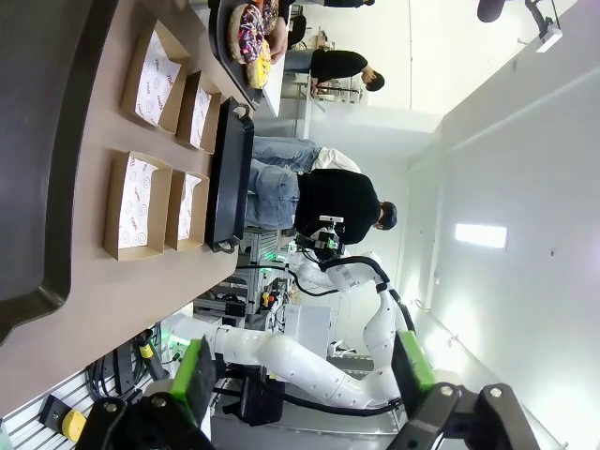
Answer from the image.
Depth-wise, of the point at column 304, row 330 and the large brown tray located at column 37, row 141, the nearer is the large brown tray located at column 37, row 141.
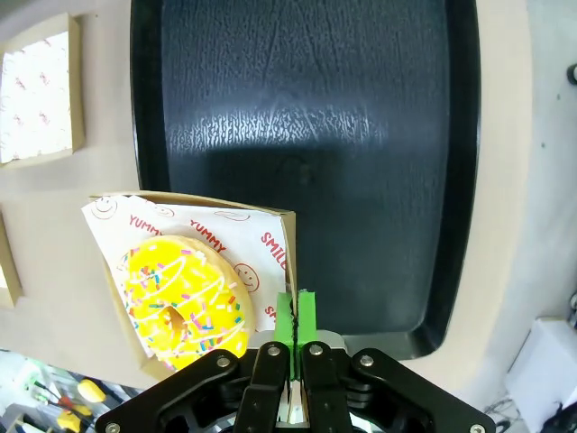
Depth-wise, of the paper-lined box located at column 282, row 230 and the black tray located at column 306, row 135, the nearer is the paper-lined box.
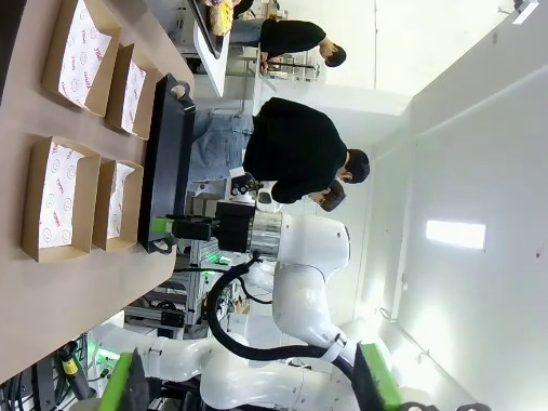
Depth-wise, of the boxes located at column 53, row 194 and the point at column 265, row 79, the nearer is the boxes located at column 53, row 194.
